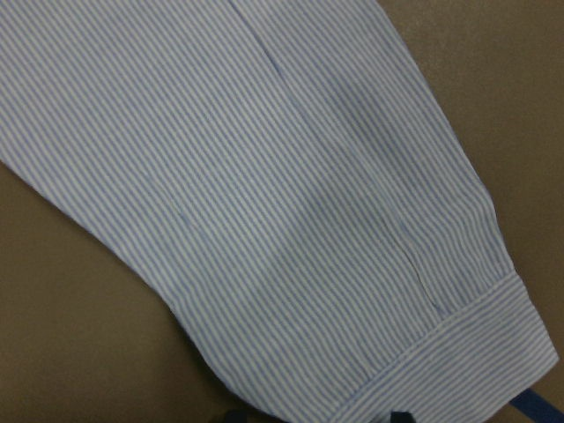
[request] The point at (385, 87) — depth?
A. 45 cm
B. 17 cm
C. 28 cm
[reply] B
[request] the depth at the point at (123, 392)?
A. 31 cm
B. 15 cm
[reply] B
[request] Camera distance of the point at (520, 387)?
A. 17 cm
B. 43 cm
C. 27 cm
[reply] A
